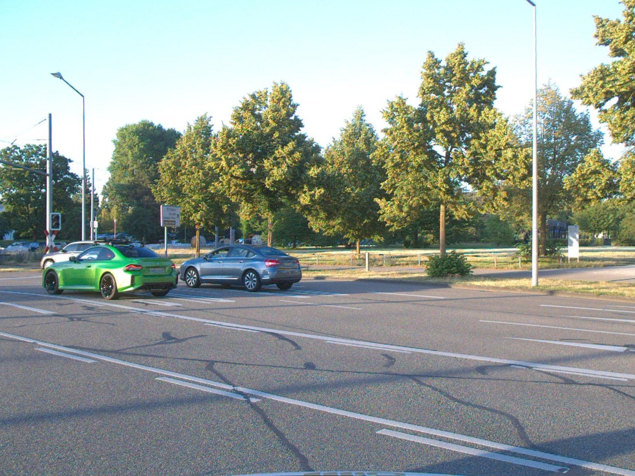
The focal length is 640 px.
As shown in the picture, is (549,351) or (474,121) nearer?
(549,351)

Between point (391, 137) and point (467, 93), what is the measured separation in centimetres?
343

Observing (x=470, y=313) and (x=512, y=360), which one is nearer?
(x=512, y=360)

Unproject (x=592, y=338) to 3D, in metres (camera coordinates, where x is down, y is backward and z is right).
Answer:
(1.61, -10.77, 4.63)

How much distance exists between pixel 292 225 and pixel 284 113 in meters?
45.5

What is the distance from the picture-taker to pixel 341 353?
894 centimetres

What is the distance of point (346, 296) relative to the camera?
19.1 metres

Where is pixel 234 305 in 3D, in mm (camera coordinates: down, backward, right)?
(1576, -15772, -2035)

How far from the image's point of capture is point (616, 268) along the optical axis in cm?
3021

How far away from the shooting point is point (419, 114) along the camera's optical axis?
2595cm

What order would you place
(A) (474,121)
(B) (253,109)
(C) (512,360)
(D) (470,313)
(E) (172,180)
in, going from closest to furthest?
(C) (512,360)
(D) (470,313)
(A) (474,121)
(B) (253,109)
(E) (172,180)

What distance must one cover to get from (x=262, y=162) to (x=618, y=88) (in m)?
17.6

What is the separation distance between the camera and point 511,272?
96.6 ft

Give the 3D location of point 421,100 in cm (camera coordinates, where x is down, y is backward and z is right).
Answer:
(-522, -2549, 415)

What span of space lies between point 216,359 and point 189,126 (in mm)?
38215

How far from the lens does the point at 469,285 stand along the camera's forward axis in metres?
23.3

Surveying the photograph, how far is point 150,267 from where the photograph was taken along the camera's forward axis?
54.3 feet

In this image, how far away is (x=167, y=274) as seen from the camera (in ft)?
55.2

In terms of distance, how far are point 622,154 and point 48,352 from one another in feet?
61.1

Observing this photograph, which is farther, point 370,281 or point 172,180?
point 172,180

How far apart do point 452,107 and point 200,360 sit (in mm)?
23108

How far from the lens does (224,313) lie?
13828 millimetres

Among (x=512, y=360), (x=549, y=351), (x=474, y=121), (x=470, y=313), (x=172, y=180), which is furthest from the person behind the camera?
(x=172, y=180)
